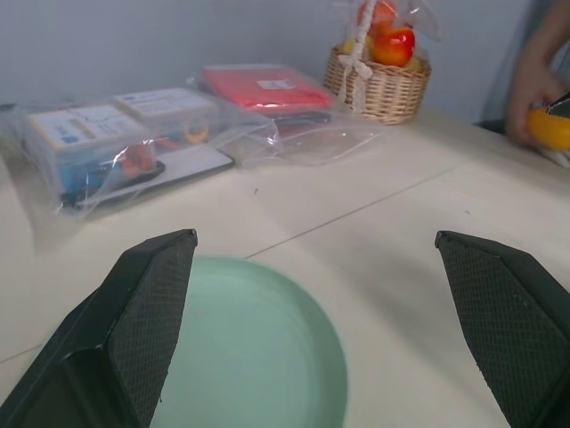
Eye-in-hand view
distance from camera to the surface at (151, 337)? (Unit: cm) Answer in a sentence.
The camera is 7.1 cm from the surface at (151, 337).

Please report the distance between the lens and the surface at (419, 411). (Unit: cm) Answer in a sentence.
That's 22.0 cm.

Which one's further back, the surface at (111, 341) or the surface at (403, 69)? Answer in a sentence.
That would be the surface at (403, 69).

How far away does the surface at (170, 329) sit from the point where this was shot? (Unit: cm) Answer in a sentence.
The depth is 8.2 cm.

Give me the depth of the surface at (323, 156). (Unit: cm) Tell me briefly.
Looks like 50.9 cm.

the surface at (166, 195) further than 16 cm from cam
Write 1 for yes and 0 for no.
1

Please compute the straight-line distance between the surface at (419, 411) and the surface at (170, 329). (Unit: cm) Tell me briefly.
Best guess: 20.3 cm.

